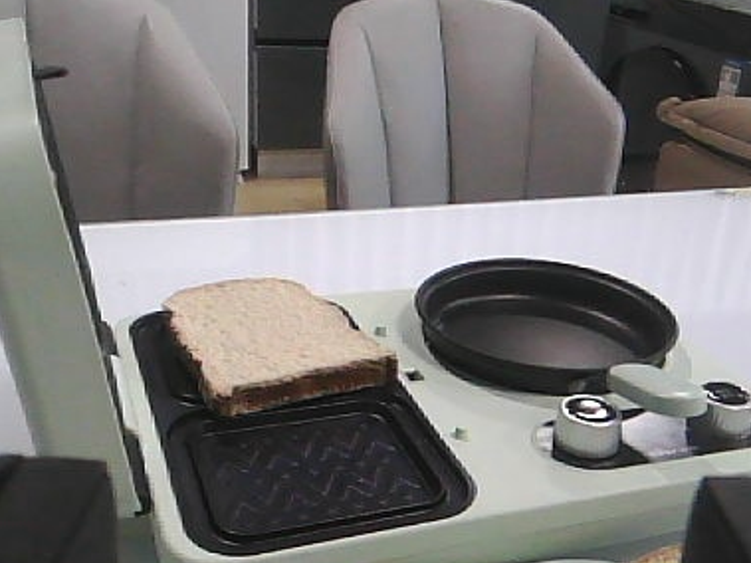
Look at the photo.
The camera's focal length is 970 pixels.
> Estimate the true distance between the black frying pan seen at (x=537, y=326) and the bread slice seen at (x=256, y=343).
Roughly 20 cm.
